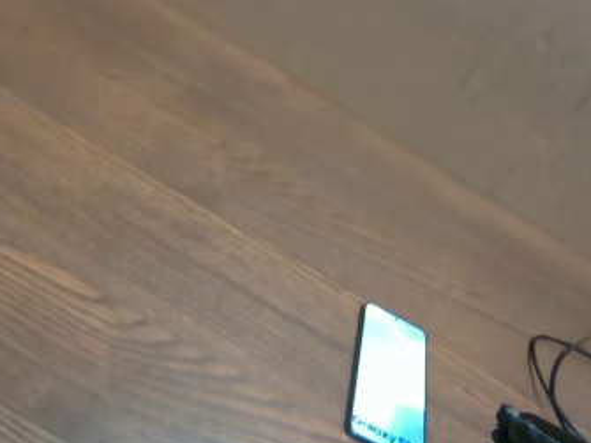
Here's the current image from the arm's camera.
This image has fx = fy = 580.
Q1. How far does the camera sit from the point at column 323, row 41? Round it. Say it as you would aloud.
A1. Eighty-five centimetres

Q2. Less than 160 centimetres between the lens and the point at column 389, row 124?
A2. Yes

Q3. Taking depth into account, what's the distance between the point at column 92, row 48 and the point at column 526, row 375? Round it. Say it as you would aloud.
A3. Sixty-four centimetres

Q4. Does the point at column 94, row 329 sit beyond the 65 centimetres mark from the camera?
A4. No

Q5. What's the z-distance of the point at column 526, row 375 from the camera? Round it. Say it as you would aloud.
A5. Sixty-seven centimetres

